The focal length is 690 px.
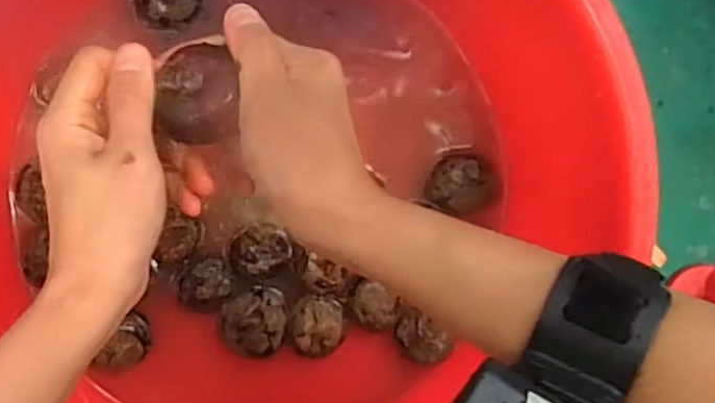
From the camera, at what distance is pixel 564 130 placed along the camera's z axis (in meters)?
0.42

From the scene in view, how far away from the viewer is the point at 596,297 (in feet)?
0.84

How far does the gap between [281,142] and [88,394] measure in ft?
0.81

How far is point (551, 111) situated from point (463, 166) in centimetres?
6.5

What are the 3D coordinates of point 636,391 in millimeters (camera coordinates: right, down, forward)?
(95, 66, 255)

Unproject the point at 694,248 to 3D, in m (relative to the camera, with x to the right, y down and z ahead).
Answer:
(0.240, 0.035, 0.540)

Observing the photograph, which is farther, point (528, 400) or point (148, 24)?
point (148, 24)

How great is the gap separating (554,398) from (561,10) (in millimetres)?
222

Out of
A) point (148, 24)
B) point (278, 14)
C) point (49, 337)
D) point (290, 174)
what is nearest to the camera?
point (49, 337)

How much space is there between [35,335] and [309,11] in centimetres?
29.7

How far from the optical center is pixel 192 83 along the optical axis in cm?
28.0

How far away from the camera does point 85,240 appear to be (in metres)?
0.26

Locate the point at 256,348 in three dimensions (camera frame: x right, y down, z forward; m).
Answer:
(-0.066, 0.095, 0.437)

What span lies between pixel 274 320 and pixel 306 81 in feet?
0.65

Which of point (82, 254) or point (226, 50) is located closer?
point (82, 254)

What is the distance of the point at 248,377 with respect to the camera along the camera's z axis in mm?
456

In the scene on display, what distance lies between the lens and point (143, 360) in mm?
437

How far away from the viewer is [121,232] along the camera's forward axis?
262 mm

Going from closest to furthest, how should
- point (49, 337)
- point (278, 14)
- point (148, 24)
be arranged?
point (49, 337), point (148, 24), point (278, 14)

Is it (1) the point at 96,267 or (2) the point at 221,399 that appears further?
(2) the point at 221,399

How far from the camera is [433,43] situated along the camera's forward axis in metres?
0.47

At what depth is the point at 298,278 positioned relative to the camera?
453 millimetres

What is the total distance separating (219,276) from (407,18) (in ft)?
0.69
